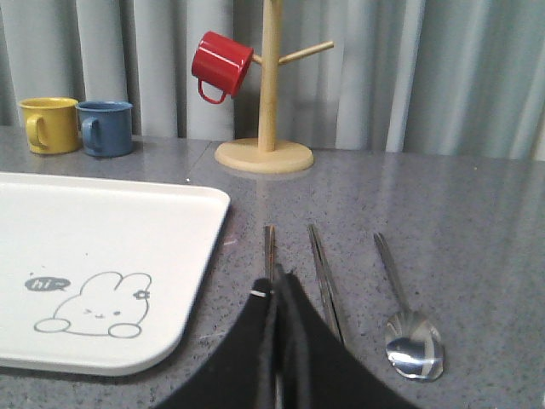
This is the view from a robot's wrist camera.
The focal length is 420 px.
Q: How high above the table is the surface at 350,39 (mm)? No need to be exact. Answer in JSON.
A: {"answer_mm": 172}
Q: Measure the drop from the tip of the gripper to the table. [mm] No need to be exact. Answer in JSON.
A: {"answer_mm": 114}
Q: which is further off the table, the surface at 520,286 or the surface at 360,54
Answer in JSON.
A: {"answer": "surface at 360,54"}
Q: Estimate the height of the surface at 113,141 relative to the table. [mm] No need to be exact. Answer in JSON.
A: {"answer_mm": 23}
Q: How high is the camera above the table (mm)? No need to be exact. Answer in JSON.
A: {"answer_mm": 187}
